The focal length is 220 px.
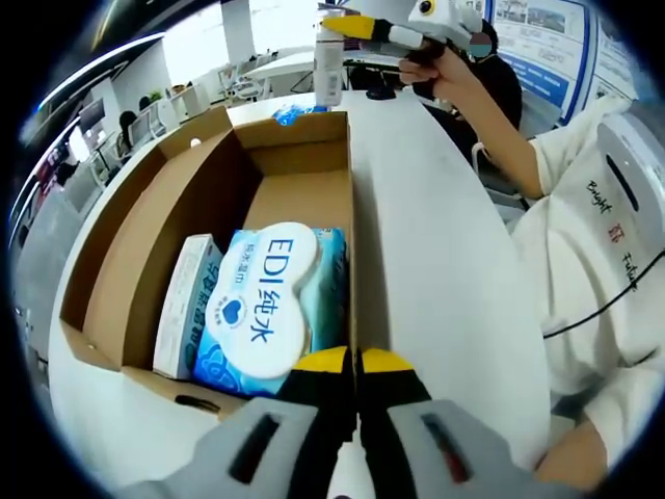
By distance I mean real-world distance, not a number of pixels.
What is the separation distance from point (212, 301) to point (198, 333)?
0.112 ft

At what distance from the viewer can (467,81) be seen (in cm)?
18.7

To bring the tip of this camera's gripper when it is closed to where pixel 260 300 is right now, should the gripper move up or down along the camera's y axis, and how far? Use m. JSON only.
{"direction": "up", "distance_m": 0.021}

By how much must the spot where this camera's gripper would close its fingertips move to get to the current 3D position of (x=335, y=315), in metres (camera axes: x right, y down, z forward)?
(-0.007, -0.007, 0.021)

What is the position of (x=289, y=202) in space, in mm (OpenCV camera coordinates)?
(-73, -62, 261)

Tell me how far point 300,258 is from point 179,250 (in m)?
0.115

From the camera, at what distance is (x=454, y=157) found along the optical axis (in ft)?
1.083

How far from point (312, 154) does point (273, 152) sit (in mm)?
53

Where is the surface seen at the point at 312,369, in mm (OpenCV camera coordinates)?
(-16, 52, 86)

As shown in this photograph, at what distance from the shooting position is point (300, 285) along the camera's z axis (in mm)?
134

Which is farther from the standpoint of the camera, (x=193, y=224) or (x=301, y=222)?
(x=301, y=222)

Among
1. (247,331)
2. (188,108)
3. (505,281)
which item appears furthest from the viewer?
(188,108)

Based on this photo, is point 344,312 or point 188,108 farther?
point 188,108

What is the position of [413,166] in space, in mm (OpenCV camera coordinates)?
(98, -130, 307)

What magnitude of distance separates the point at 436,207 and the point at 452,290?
11.3cm

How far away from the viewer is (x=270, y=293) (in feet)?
0.417

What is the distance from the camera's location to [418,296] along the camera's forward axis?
0.194 meters

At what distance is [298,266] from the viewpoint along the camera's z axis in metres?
0.138

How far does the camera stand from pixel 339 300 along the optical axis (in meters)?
0.153

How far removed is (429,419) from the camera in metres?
0.052

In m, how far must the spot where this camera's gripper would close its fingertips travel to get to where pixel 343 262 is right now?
0.060

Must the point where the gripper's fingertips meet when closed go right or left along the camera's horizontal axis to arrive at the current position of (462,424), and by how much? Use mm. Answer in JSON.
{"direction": "right", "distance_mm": 38}

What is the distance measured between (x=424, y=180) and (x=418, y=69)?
0.529ft

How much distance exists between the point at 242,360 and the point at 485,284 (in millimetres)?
226

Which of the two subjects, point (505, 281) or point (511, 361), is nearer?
point (511, 361)

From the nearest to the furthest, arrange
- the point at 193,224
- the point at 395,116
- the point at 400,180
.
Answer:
the point at 193,224
the point at 400,180
the point at 395,116

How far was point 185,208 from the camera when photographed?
0.510 ft
